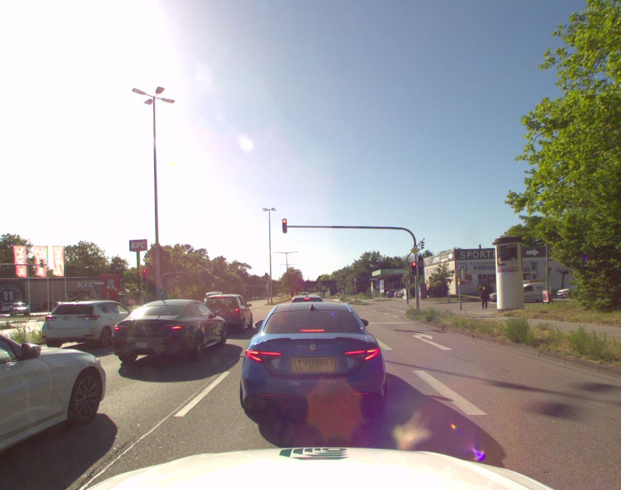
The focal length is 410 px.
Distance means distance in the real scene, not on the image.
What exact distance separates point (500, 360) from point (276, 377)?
21.1ft

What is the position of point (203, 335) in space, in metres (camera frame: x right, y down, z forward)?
(-2.65, 2.20, 9.84)

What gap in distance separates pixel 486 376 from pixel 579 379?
1.51 metres

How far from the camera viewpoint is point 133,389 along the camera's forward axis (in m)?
6.49

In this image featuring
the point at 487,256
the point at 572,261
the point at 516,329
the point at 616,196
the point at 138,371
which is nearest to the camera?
the point at 138,371

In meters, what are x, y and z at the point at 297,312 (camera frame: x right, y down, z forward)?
(-0.16, 0.81, 4.79)

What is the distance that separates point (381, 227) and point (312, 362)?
69.2 ft

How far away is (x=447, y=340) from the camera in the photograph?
12.9 meters

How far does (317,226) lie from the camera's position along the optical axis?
24999 millimetres

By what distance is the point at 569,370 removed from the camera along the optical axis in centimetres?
783

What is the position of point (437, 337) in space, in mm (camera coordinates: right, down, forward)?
(4361, 3161, 13813)

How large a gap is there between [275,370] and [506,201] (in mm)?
25219

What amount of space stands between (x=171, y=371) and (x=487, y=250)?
54.1m

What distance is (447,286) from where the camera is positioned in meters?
54.0

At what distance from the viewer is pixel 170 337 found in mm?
8245

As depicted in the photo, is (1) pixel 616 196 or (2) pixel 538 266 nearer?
(1) pixel 616 196

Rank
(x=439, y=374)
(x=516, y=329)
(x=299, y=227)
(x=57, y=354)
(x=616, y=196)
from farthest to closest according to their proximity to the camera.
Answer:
(x=299, y=227) → (x=616, y=196) → (x=516, y=329) → (x=439, y=374) → (x=57, y=354)

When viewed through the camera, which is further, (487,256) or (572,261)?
(487,256)

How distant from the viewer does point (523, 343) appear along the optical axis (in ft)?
35.0

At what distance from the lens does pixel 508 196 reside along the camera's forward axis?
25.9 metres

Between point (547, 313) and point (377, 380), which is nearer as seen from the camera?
point (377, 380)

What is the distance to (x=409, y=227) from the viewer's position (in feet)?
82.5

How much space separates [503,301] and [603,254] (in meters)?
7.88
